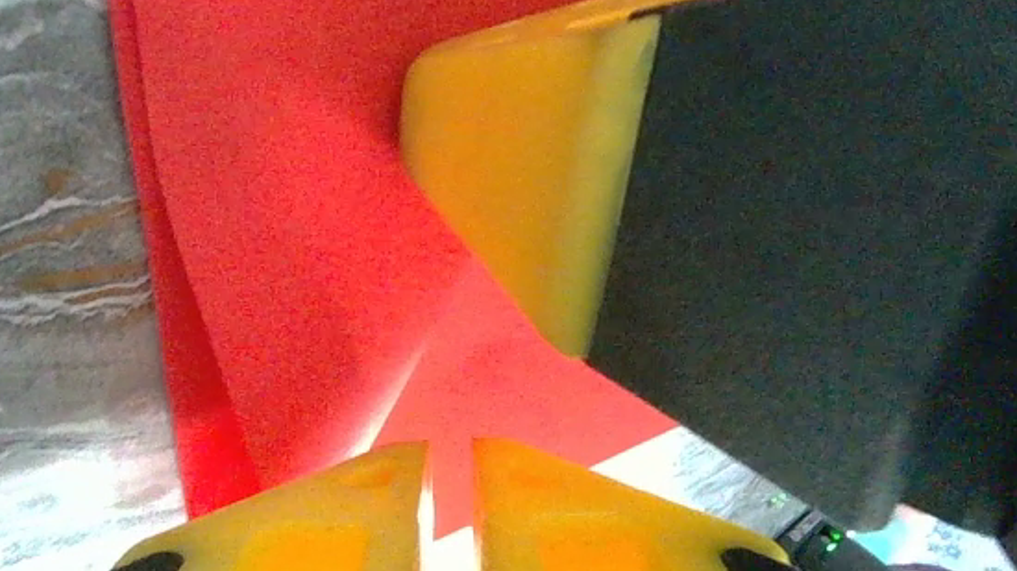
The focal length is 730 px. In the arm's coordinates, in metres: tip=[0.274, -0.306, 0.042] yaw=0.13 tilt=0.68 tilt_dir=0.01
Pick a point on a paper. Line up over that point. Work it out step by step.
Paper: at (300, 132)
Spot straight below the gripper: (340, 369)
Error right in the image ≈ -0.002 m
Error up in the image ≈ 0.041 m
Image right, in the arm's axes = (cos(yaw), sin(yaw)) = (cos(0.13), sin(0.13)) = (0.992, 0.130)
Image up, in the arm's axes = (-sin(yaw), cos(yaw)) = (-0.130, 0.992)
Move = error right × image right + error up × image up = -0.002 × (0.992, 0.130) + 0.041 × (-0.130, 0.992) = (-0.007, 0.040) m
Goal = tip + move = (0.274, -0.306) + (-0.007, 0.040) = (0.267, -0.266) m
Length of the move = √((-0.007)² + 0.040²) = 0.041 m
Already lined up (within 0.02 m)? 0.041 ≥ 0.02, so no
